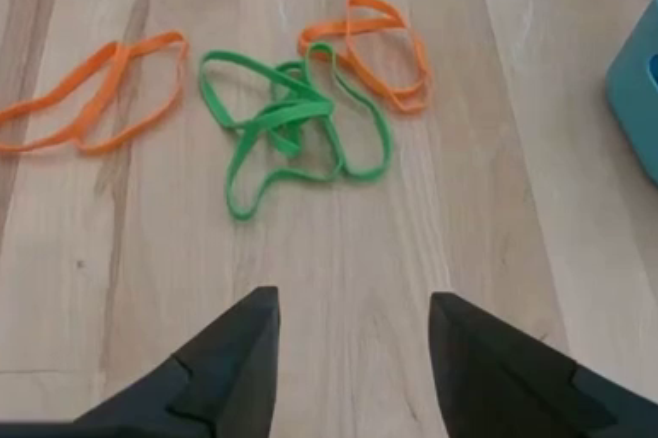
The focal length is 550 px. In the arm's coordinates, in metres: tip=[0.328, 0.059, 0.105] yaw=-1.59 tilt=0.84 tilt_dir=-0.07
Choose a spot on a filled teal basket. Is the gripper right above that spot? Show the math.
Filled teal basket: at (655, 120)
Going straight down, the gripper lands at: (316, 403)
Gap right in the picture ≈ 0.157 m
Gap up in the picture ≈ 0.125 m
Picture right, in the arm's axes = (cos(yaw), sin(yaw)) = (cos(-1.59), sin(-1.59)) = (-0.019, -1.000)
Picture up, in the arm's axes = (-sin(yaw), cos(yaw)) = (1.000, -0.019)
Move = gap right · picture right + gap up · picture up = 0.157 · (-0.019, -1.000) + 0.125 · (1.000, -0.019) = (0.122, -0.159) m
New position = tip + move = (0.328, 0.059) + (0.122, -0.159) = (0.450, -0.100) m
Distance to move = √(0.122² + (-0.159)²) = 0.200 m
Lined up (within 0.02 m)? 0.200 ≥ 0.02, so no
